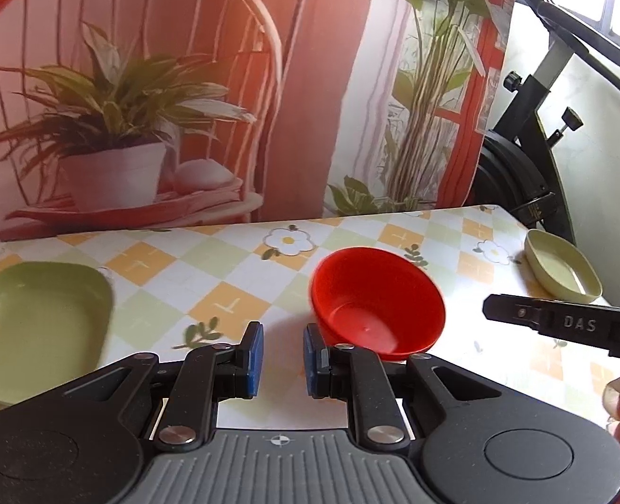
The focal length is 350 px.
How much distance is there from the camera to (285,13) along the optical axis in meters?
0.364

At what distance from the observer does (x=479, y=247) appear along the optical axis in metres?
0.493

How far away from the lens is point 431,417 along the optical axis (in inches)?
2.81

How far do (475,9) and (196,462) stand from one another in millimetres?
736

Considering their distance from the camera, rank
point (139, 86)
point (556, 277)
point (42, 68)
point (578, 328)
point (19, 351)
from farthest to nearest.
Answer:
point (556, 277) → point (139, 86) → point (42, 68) → point (19, 351) → point (578, 328)

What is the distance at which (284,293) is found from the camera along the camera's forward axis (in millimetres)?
352

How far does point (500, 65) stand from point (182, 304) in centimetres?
75.8

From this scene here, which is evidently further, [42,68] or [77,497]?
[42,68]

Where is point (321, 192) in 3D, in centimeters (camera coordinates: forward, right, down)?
(60.3, 2.0, -10.1)

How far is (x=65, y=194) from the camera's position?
0.379m

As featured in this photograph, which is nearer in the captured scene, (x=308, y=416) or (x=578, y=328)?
(x=578, y=328)

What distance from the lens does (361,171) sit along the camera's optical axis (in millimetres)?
617

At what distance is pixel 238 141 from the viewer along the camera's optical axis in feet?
1.547

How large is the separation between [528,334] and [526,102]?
0.614 m

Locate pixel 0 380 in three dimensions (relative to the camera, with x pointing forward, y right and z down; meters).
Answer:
(0.192, -0.250, 0.108)

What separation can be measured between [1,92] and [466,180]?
2.826 ft

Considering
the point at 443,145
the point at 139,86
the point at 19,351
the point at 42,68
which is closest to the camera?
the point at 19,351

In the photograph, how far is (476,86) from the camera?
613 mm

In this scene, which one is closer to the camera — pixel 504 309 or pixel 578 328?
pixel 578 328

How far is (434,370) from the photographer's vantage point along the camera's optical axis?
89 mm

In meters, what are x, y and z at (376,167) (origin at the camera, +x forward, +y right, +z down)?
(0.629, 0.123, -0.153)

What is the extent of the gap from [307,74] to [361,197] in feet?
0.874

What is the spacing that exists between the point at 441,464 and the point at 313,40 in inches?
18.83
